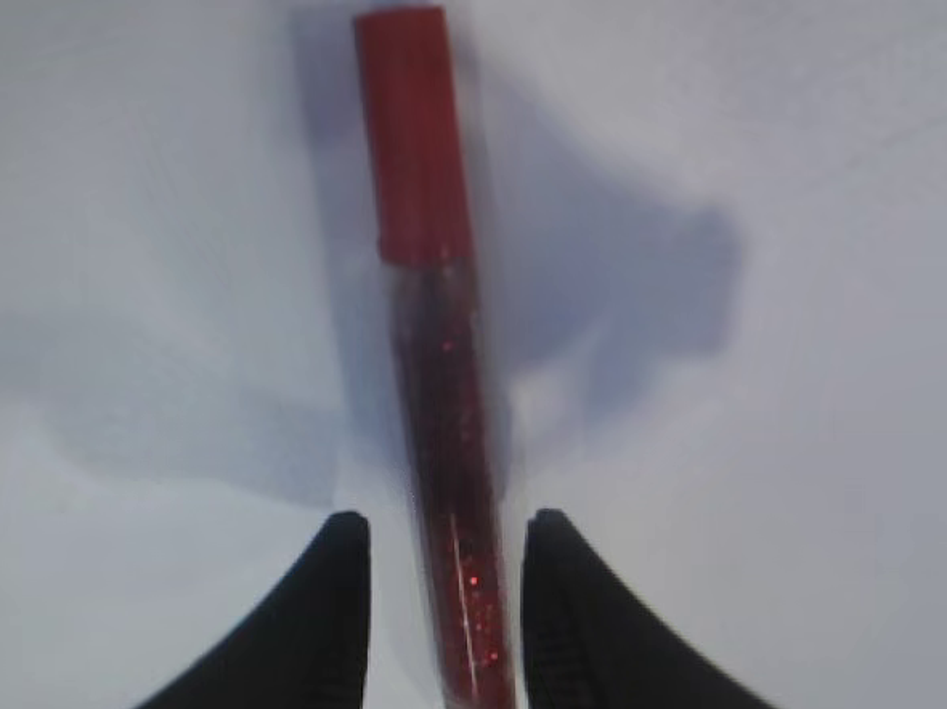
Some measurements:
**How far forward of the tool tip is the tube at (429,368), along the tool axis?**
Around 14 mm to go.

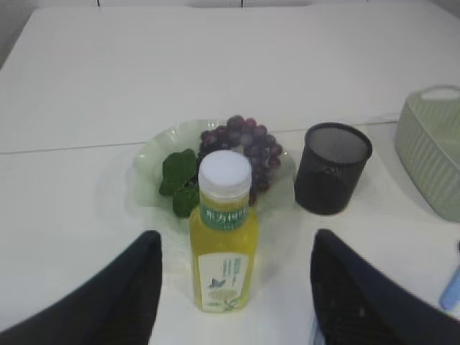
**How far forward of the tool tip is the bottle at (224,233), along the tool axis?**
Around 150 mm to go.

